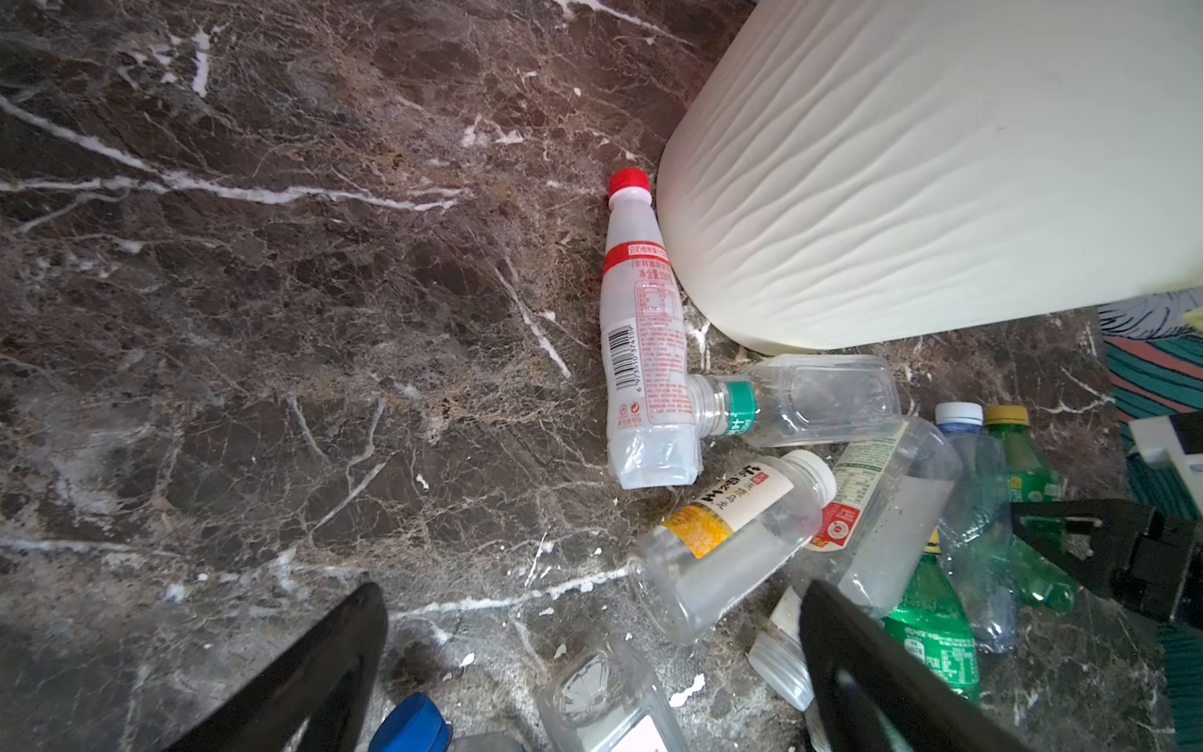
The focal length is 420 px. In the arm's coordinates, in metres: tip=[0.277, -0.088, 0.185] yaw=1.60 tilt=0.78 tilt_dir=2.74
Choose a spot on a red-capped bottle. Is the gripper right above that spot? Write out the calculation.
Red-capped bottle: at (644, 338)
Spot straight below the gripper: (481, 521)
Offset right in the picture ~ 0.081 m
Offset up in the picture ~ 0.098 m
Picture right, in the arm's axes = (cos(yaw), sin(yaw)) = (cos(1.60), sin(1.60)) = (-0.029, 1.000)
Picture up, in the arm's axes = (-sin(yaw), cos(yaw)) = (-1.000, -0.029)
Move = offset right * picture right + offset up * picture up = 0.081 * (-0.029, 1.000) + 0.098 * (-1.000, -0.029) = (-0.100, 0.078) m
New position = tip + move = (0.277, -0.088) + (-0.100, 0.078) = (0.177, -0.010) m
Length of the move = sqrt((-0.100)**2 + 0.078**2) = 0.127 m
Lined up (within 0.02 m)? 0.127 >= 0.02, so no
